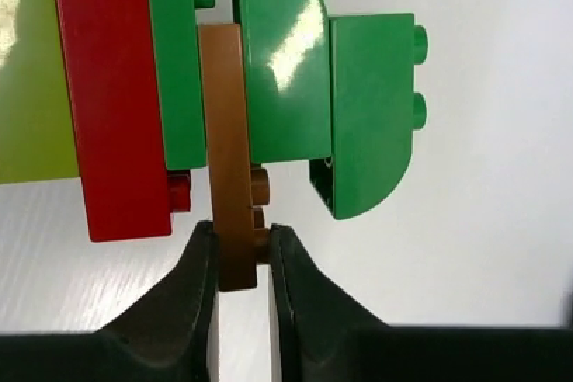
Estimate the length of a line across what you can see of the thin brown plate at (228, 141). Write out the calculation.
True size ≈ 6.2 cm
Opposite edges: (223, 24), (248, 288)
Size in pixels = √((248 − 223)² + (288 − 24)²) = 265 px
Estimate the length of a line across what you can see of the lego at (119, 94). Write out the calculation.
True size ≈ 1.8 cm
Opposite edges: (71, 100), (156, 90)
Size in pixels = √((156 − 71)² + (100 − 90)²) = 86 px
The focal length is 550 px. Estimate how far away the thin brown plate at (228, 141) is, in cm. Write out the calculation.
Distance = focal length × true size ÷ size in pixels = 550 × 6.2 ÷ 265 = 12.9 cm
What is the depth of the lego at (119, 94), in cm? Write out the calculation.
Distance = focal length × true size ÷ size in pixels = 550 × 1.8 ÷ 86 = 11.5 cm
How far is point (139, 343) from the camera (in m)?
0.076
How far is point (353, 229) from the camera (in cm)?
25.3
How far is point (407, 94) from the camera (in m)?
0.126
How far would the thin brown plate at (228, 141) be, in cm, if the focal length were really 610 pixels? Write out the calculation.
Distance = focal length × true size ÷ size in pixels = 610 × 6.2 ÷ 265 = 14.3 cm
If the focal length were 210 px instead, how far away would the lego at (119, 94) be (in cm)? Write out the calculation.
Distance = focal length × true size ÷ size in pixels = 210 × 1.8 ÷ 86 = 4.4 cm
